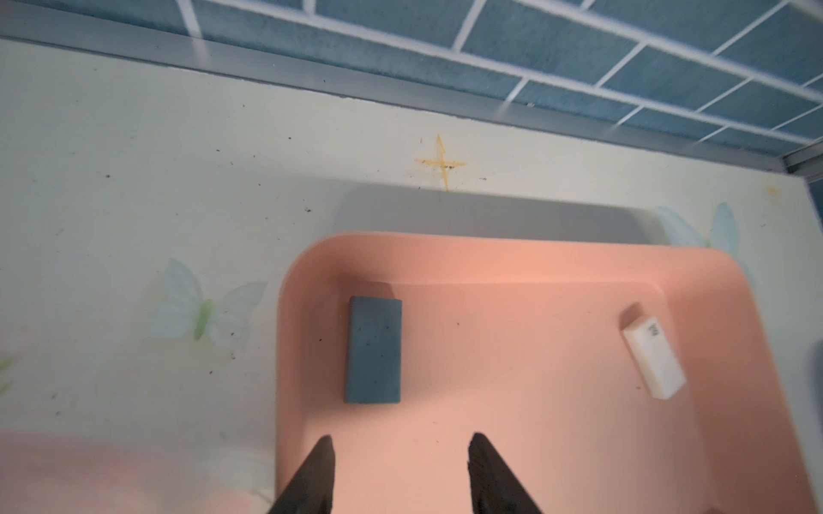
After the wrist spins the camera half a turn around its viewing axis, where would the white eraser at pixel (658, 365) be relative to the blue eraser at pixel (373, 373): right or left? Left.
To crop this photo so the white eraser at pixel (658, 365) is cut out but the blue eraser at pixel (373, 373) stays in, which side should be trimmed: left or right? Right.
